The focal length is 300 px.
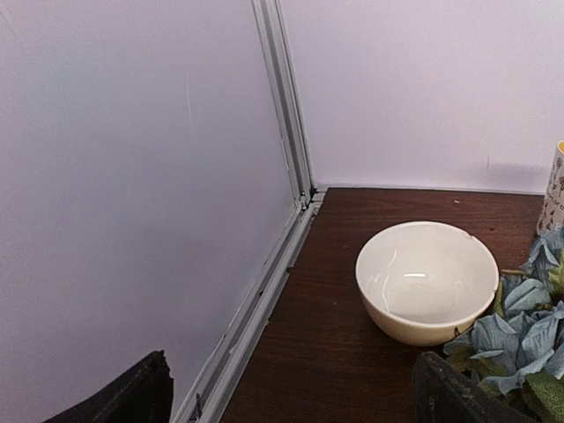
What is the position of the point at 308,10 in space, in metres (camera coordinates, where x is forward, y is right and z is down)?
(0.355, 0.028, -0.305)

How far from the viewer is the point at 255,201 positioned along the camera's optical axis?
37.3 cm

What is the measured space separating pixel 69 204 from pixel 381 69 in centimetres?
40.7

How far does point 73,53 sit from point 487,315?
326 millimetres

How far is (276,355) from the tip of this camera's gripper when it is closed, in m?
0.164

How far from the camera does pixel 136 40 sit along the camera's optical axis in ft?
0.583

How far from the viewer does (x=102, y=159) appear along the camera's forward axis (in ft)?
0.554

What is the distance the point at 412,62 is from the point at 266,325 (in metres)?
0.387

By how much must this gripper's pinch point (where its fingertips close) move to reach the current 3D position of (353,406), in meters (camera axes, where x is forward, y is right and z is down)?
(0.097, 0.048, 0.087)

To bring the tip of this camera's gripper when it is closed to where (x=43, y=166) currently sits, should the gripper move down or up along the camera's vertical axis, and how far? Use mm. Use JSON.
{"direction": "up", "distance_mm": 84}

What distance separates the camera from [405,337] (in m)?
0.186

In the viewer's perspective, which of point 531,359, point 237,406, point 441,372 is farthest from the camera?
point 237,406

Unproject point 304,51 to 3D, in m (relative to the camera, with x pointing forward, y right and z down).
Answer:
(0.396, 0.023, -0.254)

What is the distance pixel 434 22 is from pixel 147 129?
38.0cm

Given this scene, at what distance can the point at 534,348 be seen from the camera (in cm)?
11.6

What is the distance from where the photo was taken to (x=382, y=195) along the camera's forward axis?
429 millimetres

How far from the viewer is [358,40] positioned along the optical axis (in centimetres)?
36.0

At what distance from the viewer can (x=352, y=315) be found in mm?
265

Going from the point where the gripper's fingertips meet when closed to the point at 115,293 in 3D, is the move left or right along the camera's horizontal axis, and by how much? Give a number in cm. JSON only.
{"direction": "left", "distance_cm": 12.4}

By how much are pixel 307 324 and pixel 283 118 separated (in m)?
0.311

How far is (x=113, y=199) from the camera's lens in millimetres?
180

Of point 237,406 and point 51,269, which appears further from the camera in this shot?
point 237,406

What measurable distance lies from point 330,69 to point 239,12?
16.0 cm

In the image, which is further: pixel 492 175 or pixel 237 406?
pixel 492 175

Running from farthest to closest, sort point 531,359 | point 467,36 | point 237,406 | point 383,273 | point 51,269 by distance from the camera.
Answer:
point 467,36 → point 383,273 → point 237,406 → point 51,269 → point 531,359

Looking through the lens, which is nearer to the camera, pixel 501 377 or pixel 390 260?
pixel 501 377

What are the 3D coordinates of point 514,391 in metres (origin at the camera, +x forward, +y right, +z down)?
(0.110, 0.122, 0.093)
